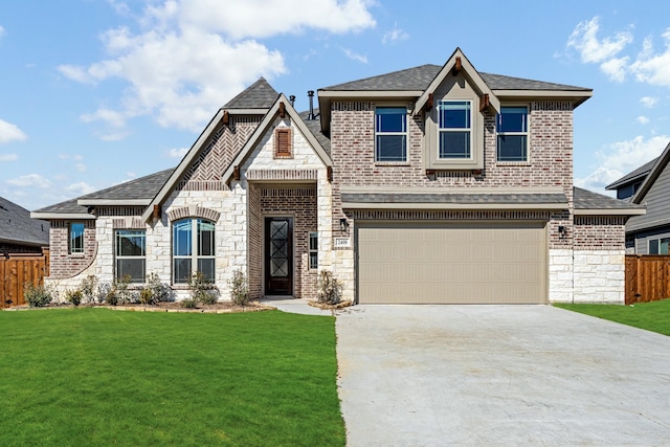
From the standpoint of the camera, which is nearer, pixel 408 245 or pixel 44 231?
pixel 408 245

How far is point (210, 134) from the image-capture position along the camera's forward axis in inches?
589

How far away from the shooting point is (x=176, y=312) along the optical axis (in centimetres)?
1268

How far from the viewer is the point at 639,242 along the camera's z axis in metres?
23.3

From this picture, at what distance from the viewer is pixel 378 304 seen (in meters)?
14.4

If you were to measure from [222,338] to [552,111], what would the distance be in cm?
1212

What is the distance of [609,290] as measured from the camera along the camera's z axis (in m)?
14.7

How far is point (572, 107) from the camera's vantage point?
47.6ft

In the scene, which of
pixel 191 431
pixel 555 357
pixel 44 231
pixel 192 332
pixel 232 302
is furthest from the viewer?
pixel 44 231

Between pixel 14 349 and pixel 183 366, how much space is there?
3.48 m

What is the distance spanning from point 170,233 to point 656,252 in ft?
71.1

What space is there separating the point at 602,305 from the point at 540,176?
14.8 ft

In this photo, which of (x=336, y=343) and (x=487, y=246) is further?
(x=487, y=246)

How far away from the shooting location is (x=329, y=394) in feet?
17.9

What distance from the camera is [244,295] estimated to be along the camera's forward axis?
45.3 feet

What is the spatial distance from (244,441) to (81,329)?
23.4 feet

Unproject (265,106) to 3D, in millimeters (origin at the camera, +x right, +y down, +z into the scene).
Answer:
(-2345, -3950, 15438)

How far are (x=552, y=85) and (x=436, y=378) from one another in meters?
11.9

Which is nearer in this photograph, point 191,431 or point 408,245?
point 191,431

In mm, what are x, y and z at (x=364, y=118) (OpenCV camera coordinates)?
(940, -3300, 14445)

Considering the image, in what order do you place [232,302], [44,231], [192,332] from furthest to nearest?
[44,231] > [232,302] > [192,332]

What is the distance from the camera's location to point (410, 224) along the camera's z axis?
14359 mm

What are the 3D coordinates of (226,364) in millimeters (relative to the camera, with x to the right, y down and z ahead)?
(-1579, 2060, 6680)
